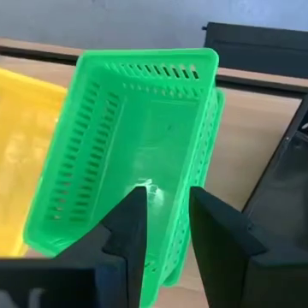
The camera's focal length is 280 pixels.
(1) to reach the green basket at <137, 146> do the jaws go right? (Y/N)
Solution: N
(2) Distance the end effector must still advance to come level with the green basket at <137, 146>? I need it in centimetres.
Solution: 15.7
